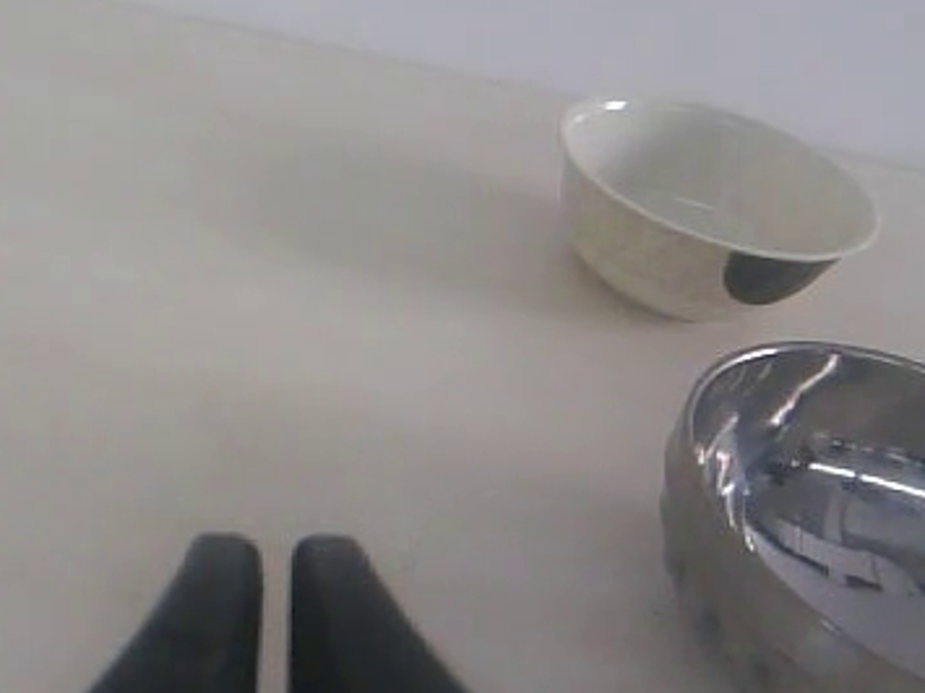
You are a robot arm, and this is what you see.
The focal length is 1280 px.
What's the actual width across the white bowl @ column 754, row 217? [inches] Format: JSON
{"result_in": 4.6}
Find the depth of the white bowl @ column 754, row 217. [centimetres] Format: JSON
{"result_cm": 53.2}
